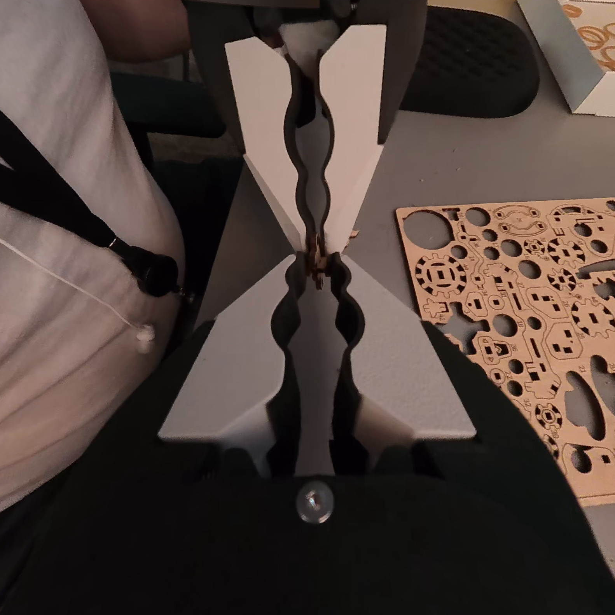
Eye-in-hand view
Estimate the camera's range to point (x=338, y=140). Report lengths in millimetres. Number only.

125

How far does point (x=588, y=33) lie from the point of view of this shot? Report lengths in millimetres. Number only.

273

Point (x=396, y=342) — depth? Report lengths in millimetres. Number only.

86

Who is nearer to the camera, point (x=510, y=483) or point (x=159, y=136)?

point (x=510, y=483)

